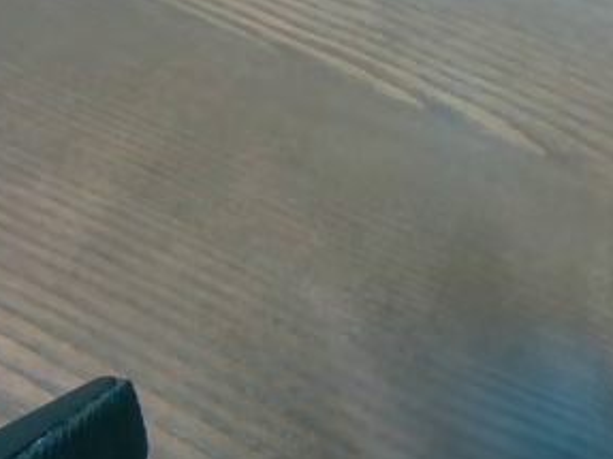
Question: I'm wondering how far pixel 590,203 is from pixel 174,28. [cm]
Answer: about 21 centimeters

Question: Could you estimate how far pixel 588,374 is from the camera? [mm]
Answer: about 240 millimeters

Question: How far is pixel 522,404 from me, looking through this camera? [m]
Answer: about 0.23 meters

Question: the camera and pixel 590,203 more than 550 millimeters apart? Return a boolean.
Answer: false

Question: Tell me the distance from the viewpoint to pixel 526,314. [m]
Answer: about 0.25 meters

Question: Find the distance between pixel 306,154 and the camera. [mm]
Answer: about 297 millimeters

